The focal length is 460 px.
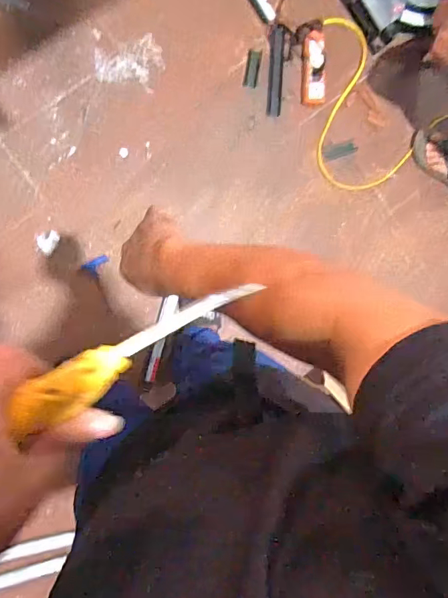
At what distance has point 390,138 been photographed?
1354mm

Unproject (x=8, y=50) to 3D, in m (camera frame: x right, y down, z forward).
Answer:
(-0.526, -0.606, 1.117)

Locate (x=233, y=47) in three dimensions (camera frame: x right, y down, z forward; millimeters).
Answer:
(27, -693, 1260)

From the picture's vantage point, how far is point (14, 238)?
4.077 ft

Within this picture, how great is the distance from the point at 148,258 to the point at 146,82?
942mm

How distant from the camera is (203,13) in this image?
1.236 m

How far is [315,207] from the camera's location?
4.388 ft

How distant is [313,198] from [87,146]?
2.115 feet

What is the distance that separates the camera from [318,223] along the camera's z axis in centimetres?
134.2

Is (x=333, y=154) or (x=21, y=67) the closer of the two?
(x=21, y=67)

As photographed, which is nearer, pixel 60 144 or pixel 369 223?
pixel 60 144

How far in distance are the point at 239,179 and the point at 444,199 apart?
63.7 centimetres

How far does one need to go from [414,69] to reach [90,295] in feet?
3.709

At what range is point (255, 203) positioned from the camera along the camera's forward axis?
1.308 metres

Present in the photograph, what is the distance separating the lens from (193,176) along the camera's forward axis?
1.271m

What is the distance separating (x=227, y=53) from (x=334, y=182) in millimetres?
470

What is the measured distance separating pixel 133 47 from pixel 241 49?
0.294m

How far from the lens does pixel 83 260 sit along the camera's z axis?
1256mm

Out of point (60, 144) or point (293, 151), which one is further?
point (293, 151)

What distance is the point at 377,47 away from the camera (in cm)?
131.8

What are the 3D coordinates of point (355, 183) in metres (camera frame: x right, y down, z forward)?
(0.392, -0.344, 1.364)
